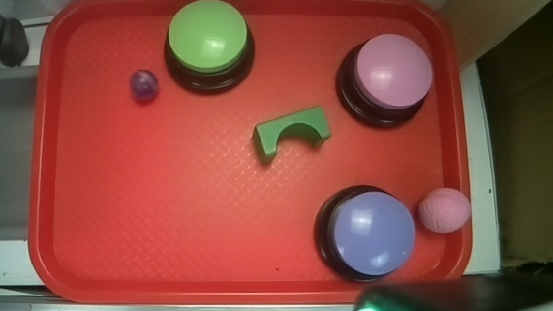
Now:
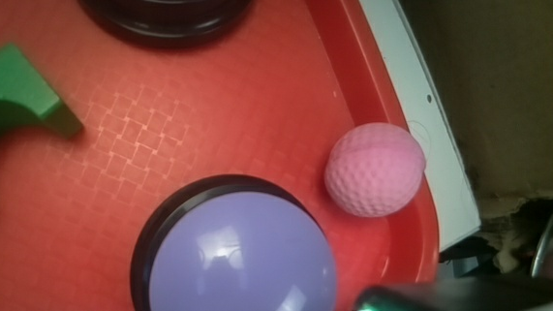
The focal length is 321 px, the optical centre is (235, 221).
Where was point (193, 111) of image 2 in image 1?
[369, 155]
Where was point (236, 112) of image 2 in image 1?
[388, 163]
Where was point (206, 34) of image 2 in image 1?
[388, 124]
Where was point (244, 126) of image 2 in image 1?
[389, 170]
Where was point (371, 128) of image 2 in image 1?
[449, 189]
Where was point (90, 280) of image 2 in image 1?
[299, 209]
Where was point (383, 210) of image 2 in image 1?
[441, 227]
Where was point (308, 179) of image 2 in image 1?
[411, 205]
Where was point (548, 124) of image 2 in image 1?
[546, 220]
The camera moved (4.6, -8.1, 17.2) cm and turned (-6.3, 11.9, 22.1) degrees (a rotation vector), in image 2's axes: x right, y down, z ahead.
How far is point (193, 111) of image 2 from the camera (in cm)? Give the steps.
In image 1: (369, 155)
Lens distortion: small
With the camera's turn undone = (369, 155) rotated by (6.3, -11.9, -22.1) degrees = (261, 90)
Disparity in x = 261 - 193 = 68 px
Pixels from centre = 261 - 235 = 26 px
Depth = (focal length · move right - pixels from centre · move ahead) / disparity = (321 · 4.6 - 26 · 17.2) / 68 = (1476.6 - 447.2) / 68 = 1029.4 / 68 = 15.1 cm
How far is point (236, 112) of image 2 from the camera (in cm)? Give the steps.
In image 1: (388, 163)
Lens distortion: small
With the camera's turn undone = (388, 163) rotated by (6.3, -11.9, -22.1) degrees = (280, 92)
Disparity in x = 280 - 236 = 44 px
Pixels from centre = 280 - 235 = 45 px
Depth = (focal length · move right - pixels from centre · move ahead) / disparity = (321 · 4.6 - 45 · 17.2) / 44 = (1476.6 - 774) / 44 = 702.6 / 44 = 16.0 cm
